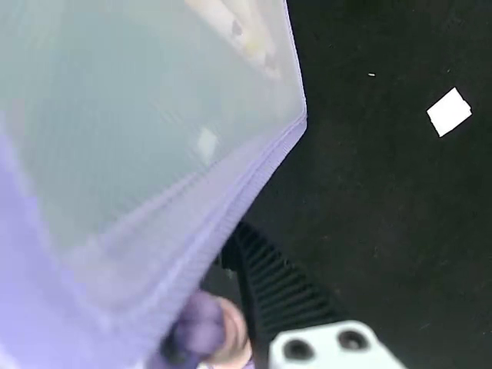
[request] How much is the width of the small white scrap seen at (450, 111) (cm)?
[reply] 2.4 cm
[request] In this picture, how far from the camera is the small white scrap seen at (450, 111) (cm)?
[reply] 23.1 cm
